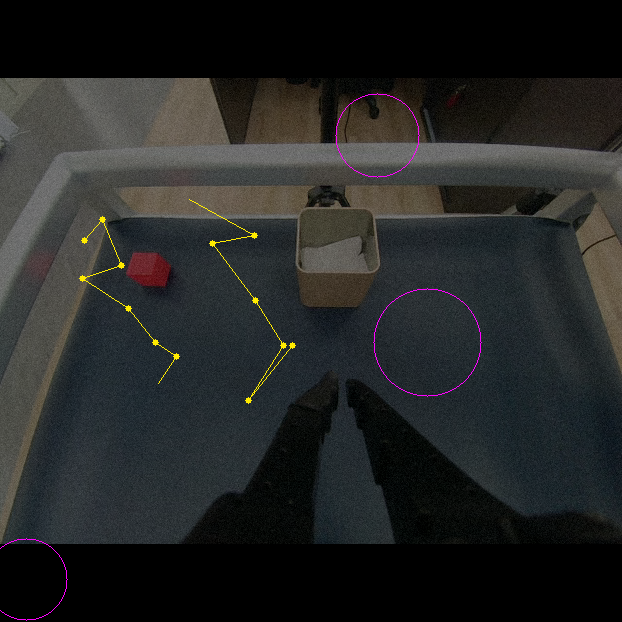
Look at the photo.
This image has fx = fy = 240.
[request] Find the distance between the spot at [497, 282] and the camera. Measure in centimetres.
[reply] approx. 26.4 cm
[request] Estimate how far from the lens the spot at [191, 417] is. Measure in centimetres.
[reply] approx. 22.8 cm
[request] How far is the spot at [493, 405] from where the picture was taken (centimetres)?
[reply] approx. 22.5 cm
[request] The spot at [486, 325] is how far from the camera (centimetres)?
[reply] approx. 24.9 cm
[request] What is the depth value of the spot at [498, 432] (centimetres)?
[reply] approx. 21.8 cm
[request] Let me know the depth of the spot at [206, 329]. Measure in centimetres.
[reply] approx. 25.5 cm
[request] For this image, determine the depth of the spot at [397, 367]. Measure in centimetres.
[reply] approx. 23.8 cm
